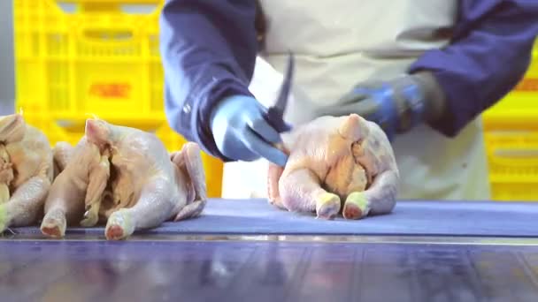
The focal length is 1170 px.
Operator: Tell me how far into the scene the raw chicken carcass at column 122, row 182 sits, measured from the camera.
A. 2.8 m
B. 1.6 m
Robot: B. 1.6 m
Operator: Estimate how far from the lens the crate handle opening at column 108, row 34 is.
A. 4.1 m
B. 6.0 m
C. 1.8 m
D. 2.7 m
Robot: D. 2.7 m
Operator: Tell me which of the blue rubber glove at column 394, row 102 and pixel column 94, row 198 sits nearer to the lens.
A. pixel column 94, row 198
B. the blue rubber glove at column 394, row 102
Robot: A. pixel column 94, row 198
Operator: Please tell me the depth of pixel column 219, row 87 as seen from the camera.
A. 16.3 m
B. 7.9 m
C. 3.9 m
D. 1.9 m
Robot: D. 1.9 m
Operator: From where this photo was taken, how far away is pixel column 233, row 118?
A. 1.8 m
B. 0.9 m
C. 1.3 m
Robot: A. 1.8 m
Operator: Need depth of pixel column 329, row 83 from the camera.
A. 4.0 m
B. 2.1 m
C. 15.0 m
D. 7.7 m
Robot: B. 2.1 m
